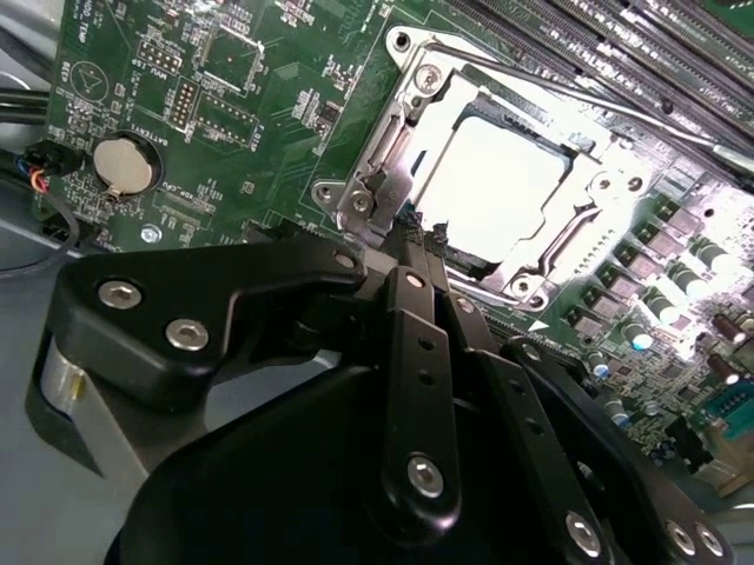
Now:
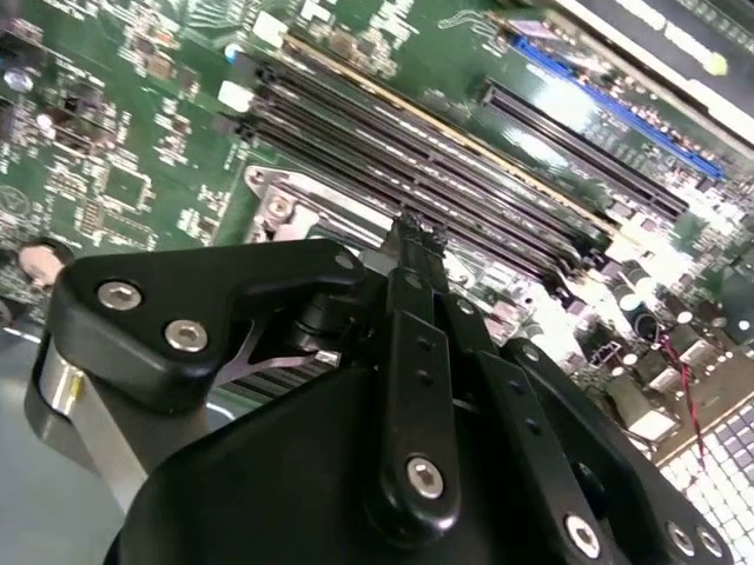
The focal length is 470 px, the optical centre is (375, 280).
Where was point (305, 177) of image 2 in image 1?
[462, 40]
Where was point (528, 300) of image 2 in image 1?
[708, 212]
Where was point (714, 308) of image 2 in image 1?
out of view
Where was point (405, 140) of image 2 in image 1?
out of view
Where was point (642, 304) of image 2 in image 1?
out of view
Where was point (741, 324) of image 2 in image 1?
out of view
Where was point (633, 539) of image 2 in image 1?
on the gripper
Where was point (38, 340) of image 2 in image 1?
hidden
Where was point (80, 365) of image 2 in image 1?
on the gripper
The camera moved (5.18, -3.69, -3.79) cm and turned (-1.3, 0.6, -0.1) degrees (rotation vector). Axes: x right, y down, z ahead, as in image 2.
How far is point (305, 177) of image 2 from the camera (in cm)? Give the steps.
Match in image 1: (462, 40)
Lens distortion: small
Corrected for the turn = (462, 40) rotated by (1.3, -0.6, 0.1) degrees = (458, 27)
Parallax in x = 458 − 305 = 153 px
Pixels from centre = 458 − 375 = 83 px
Depth = (focal length × move right − pixels from centre × move ahead) / parallax = (470 × 5.18 − 83 × (-3.79)) / 153 = (2434.6 − (-314.57)) / 153 = 2749.17 / 153 = 18.0 cm
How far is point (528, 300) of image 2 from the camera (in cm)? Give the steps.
Match in image 1: (708, 212)
Lens distortion: small
Corrected for the turn = (708, 212) rotated by (1.3, -0.6, 0.1) degrees = (702, 202)
Parallax in x = 702 − 528 = 174 px
Pixels from centre = 702 − 375 = 327 px
Depth = (focal length × move right − pixels from centre × move ahead) / parallax = (470 × 5.18 − 327 × (-3.79)) / 174 = (2434.6 − (-1239.33)) / 174 = 3673.93 / 174 = 21.1 cm
